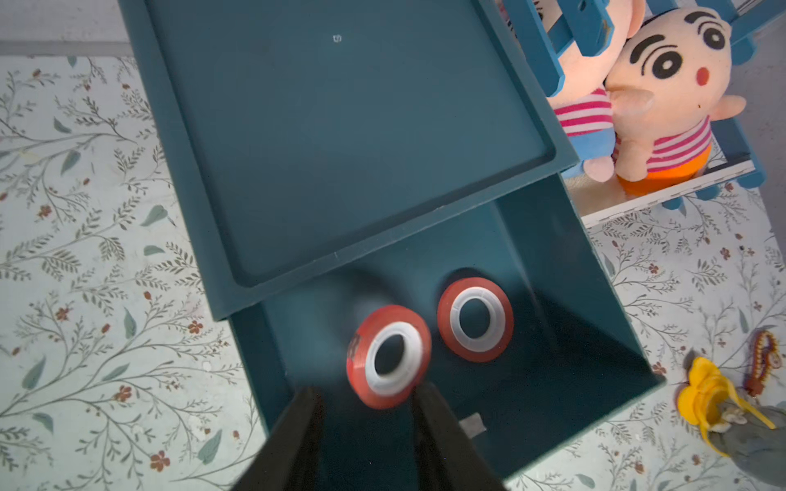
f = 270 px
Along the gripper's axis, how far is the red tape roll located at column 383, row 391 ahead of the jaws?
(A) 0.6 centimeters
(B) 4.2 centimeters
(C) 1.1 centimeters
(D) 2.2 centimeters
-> (B) 4.2 centimeters
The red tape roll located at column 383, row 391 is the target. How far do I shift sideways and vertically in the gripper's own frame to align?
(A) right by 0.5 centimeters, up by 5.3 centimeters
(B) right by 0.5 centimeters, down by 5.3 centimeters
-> (B) right by 0.5 centimeters, down by 5.3 centimeters
